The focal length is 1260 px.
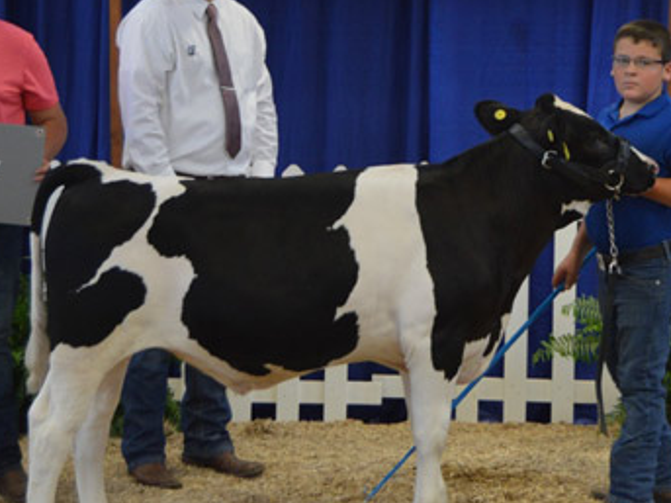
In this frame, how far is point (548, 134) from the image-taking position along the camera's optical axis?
172 inches

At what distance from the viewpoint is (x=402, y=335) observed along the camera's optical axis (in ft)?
13.8

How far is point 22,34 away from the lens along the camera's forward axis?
5.07 metres

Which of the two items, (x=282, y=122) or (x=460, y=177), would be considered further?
(x=282, y=122)

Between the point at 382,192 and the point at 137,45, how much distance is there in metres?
1.54

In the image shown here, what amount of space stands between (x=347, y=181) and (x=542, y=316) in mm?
2945

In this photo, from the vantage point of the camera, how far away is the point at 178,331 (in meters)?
4.12

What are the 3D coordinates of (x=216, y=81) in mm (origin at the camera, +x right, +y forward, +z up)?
(-512, 5404, 730)

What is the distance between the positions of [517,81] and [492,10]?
0.41m

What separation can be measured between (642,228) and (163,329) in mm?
1766

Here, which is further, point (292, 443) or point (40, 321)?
point (292, 443)

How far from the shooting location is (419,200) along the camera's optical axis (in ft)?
14.1

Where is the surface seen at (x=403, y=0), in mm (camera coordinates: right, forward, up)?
(383, 7032, 1401)

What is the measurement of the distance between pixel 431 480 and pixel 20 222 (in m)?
1.85

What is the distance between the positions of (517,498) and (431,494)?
96 centimetres

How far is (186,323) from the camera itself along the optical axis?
13.5 ft

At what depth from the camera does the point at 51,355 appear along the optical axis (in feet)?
13.5

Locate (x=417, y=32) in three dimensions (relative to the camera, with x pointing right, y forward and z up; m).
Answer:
(0.46, 6.98, 1.22)

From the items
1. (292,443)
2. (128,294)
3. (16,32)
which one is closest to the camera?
(128,294)

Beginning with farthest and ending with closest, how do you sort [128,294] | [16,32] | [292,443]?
1. [292,443]
2. [16,32]
3. [128,294]

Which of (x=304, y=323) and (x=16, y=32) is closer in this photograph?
(x=304, y=323)

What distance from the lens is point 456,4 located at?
686 centimetres

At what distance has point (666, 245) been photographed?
4.59m
